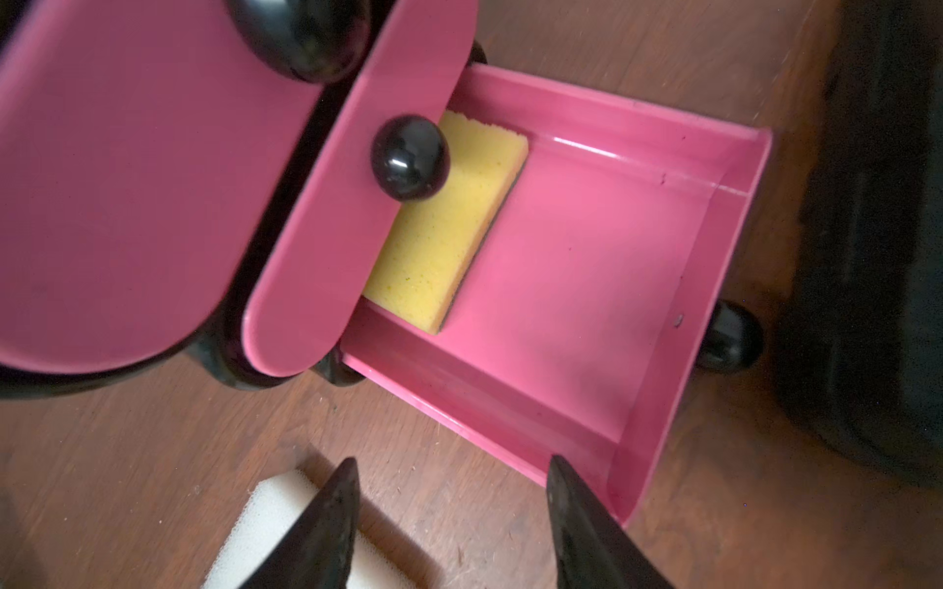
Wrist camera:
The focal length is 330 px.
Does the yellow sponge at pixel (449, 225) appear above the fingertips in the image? yes
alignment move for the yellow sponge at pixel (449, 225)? 0.005 m to the left; 0.036 m up
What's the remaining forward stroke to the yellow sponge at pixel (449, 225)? 0.116 m
